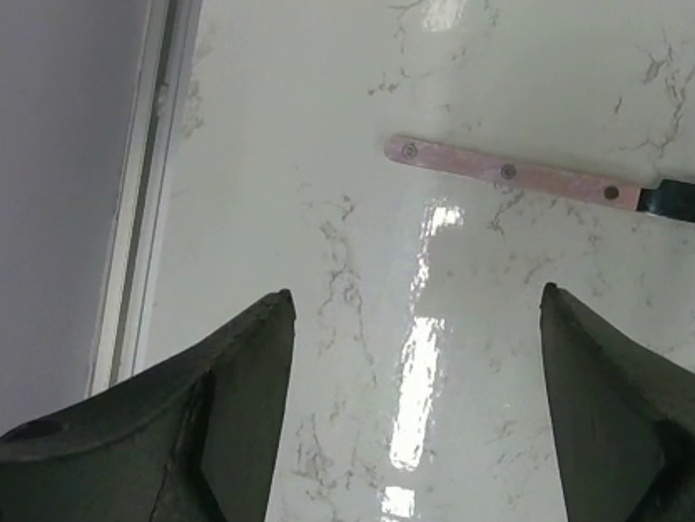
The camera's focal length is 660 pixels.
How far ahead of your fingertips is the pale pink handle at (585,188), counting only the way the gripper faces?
0.118m
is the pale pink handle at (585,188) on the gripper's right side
Yes
